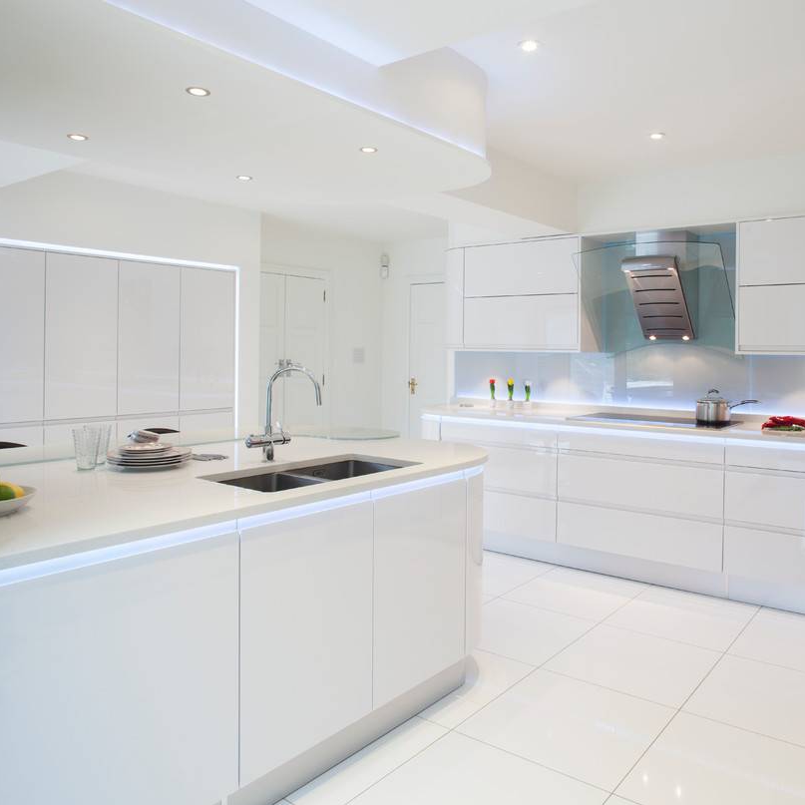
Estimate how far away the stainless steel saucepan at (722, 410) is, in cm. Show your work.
Opposite edges: (699, 398), (758, 402)
Physical span ≈ 35.6 cm
Span in the image = √((758 − 699)² + (402 − 398)²) = 59 px
Focal length ≈ 690 px
Distance = focal length × physical span / span in the image = 690 × 35.6 / 59 = 416.3 cm
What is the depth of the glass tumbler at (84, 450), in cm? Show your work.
Opposite edges: (85, 425), (87, 470)
Physical span ≈ 15.5 cm
Span in the image = √((87 − 85)² + (470 − 425)²) = 45 px
Distance = focal length × physical span / span in the image = 690 × 15.5 / 45 = 237.7 cm
